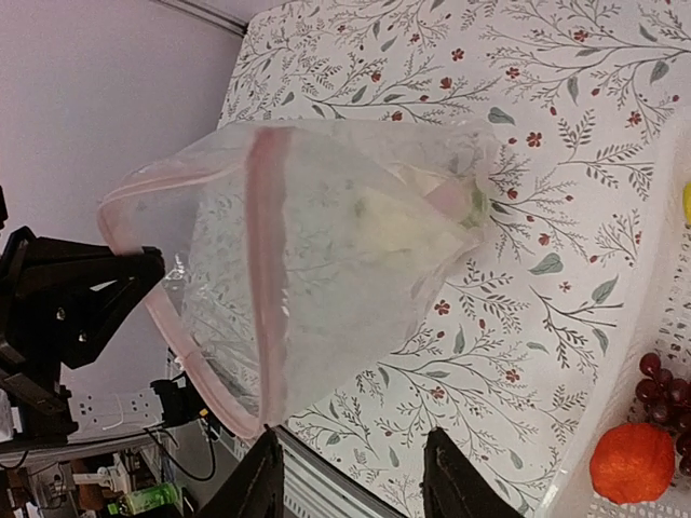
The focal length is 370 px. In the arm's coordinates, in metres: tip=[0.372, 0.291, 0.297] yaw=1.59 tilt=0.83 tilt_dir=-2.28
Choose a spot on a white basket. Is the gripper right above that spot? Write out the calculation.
White basket: pixel (659, 291)
Where the gripper would land: (540, 325)
Offset right in the picture ≈ 0.118 m
Offset up in the picture ≈ 0.027 m
Picture right, in the arm's axes = (cos(yaw), sin(yaw)) = (cos(1.59), sin(1.59)) = (-0.019, 1.000)
Picture up, in the arm's axes = (-sin(yaw), cos(yaw)) = (-1.000, -0.019)
Move = offset right * picture right + offset up * picture up = 0.118 * (-0.019, 1.000) + 0.027 * (-1.000, -0.019) = (-0.029, 0.117) m
Target = tip + move = (0.372, 0.291) + (-0.029, 0.117) = (0.343, 0.408) m
Length of the move = sqrt((-0.029)^2 + 0.117^2) = 0.121 m
Lined up (within 0.02 m)? 0.121 >= 0.02, so no
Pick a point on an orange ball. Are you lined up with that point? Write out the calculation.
Orange ball: pixel (632, 463)
Where the gripper would land: (540, 325)
Offset right in the picture ≈ 0.099 m
Offset up in the picture ≈ -0.103 m
Picture right, in the arm's axes = (cos(yaw), sin(yaw)) = (cos(1.59), sin(1.59)) = (-0.019, 1.000)
Picture up, in the arm's axes = (-sin(yaw), cos(yaw)) = (-1.000, -0.019)
Move = offset right * picture right + offset up * picture up = 0.099 * (-0.019, 1.000) + (-0.103) * (-1.000, -0.019) = (0.101, 0.101) m
Target = tip + move = (0.372, 0.291) + (0.101, 0.101) = (0.473, 0.392) m
Length of the move = sqrt(0.101^2 + 0.101^2) = 0.143 m
Lined up (within 0.02 m)? 0.143 >= 0.02, so no
